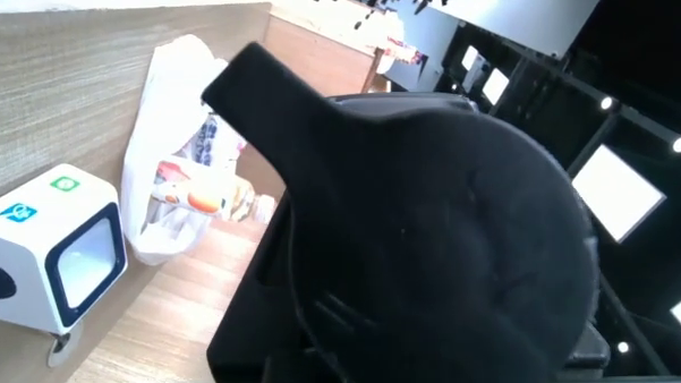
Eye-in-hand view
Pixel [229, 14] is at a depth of 22.9 inches.
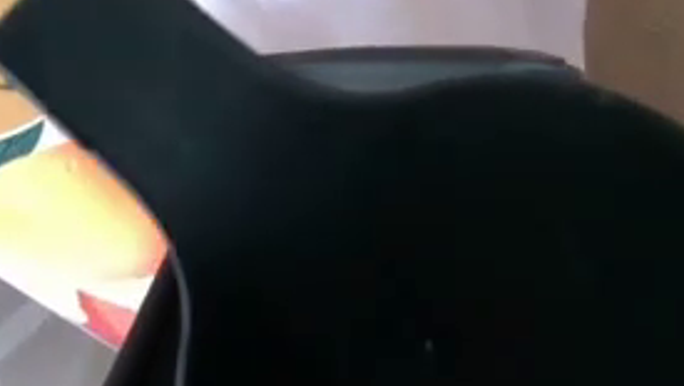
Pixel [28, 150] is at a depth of 5.0 inches.
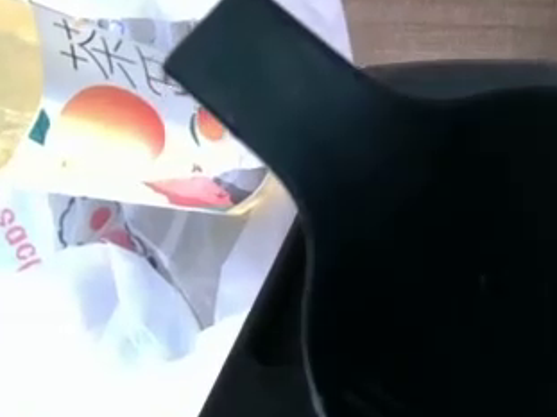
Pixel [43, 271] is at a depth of 14.9 inches.
